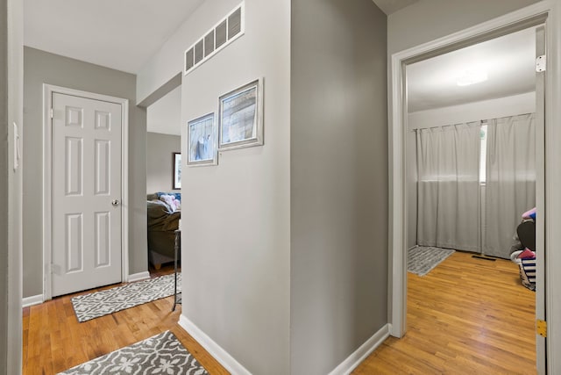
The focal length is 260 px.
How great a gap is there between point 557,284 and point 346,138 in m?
1.34

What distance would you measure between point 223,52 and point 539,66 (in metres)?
1.85

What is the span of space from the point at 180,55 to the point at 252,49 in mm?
1133

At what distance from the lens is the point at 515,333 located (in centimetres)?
207

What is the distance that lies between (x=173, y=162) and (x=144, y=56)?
13.9ft

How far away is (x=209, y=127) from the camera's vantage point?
6.19 ft

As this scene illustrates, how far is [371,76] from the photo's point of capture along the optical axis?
187 cm

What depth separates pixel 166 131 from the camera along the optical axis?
6426mm

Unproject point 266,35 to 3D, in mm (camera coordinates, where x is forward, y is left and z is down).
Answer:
(1438, 74, -827)

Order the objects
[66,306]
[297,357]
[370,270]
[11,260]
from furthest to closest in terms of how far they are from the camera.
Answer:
1. [66,306]
2. [370,270]
3. [297,357]
4. [11,260]

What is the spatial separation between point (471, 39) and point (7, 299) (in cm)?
235

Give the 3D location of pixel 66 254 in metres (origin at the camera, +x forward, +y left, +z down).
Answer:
(2.81, 2.29, 0.71)

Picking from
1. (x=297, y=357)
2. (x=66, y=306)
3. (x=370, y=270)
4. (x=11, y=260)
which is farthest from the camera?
(x=66, y=306)

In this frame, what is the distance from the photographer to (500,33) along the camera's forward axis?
1597 mm

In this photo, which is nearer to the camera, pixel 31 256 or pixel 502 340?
pixel 502 340

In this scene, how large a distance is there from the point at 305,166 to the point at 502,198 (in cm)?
442

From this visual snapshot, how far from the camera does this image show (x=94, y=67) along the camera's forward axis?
117 inches

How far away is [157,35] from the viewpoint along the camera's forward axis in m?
2.44

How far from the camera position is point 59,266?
2.78 meters

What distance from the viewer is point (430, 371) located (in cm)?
164

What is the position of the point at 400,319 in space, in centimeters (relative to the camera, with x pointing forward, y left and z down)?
(200, -91, 100)

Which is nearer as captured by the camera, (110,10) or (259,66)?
(259,66)

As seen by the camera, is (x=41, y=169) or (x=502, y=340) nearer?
(x=502, y=340)
